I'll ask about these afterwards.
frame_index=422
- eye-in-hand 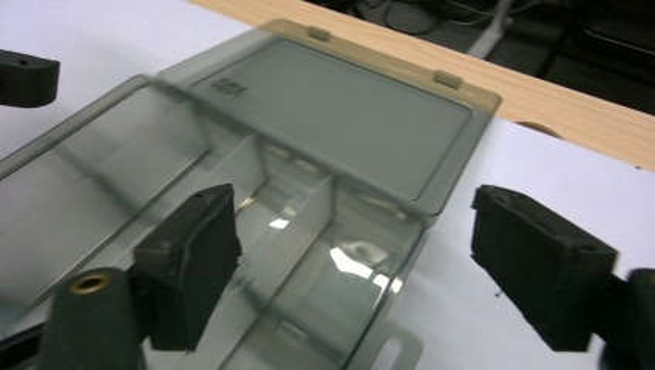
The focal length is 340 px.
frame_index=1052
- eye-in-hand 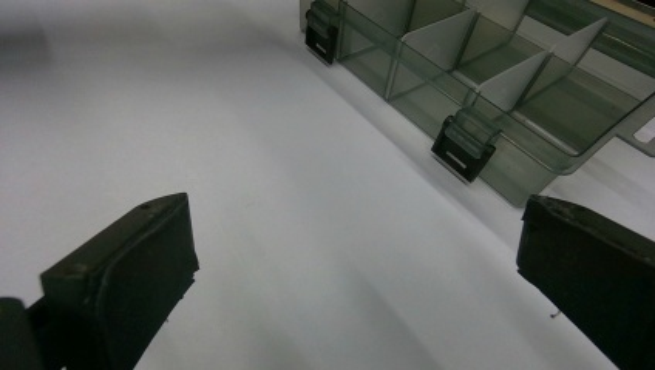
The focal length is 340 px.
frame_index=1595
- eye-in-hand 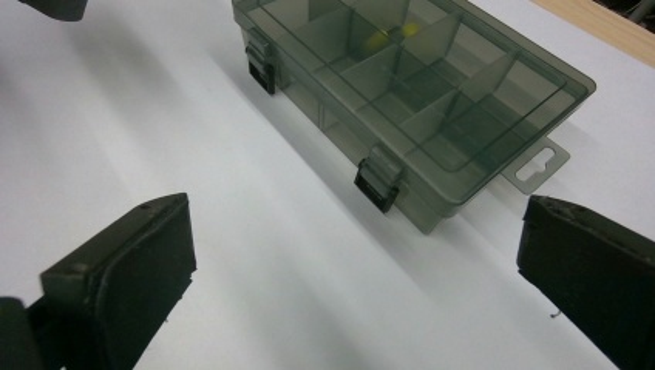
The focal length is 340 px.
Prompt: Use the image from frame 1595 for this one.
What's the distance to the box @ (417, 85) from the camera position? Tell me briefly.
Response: 22.1 centimetres from the camera.

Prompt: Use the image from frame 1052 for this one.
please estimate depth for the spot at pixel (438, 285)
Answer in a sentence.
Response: The depth is 14.0 centimetres.

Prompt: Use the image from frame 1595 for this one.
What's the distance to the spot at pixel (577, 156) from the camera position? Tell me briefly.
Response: Around 22.8 centimetres.

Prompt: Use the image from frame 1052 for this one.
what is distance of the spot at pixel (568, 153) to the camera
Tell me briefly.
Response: Roughly 13.0 centimetres.

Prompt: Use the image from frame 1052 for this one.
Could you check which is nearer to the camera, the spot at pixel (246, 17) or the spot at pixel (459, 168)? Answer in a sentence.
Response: The spot at pixel (459, 168) is the nearer one.

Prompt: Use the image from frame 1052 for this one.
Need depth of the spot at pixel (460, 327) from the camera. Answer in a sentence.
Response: It's about 13.0 centimetres away.

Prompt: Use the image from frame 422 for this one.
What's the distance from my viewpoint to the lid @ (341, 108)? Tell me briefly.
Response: About 24.4 centimetres from the camera.

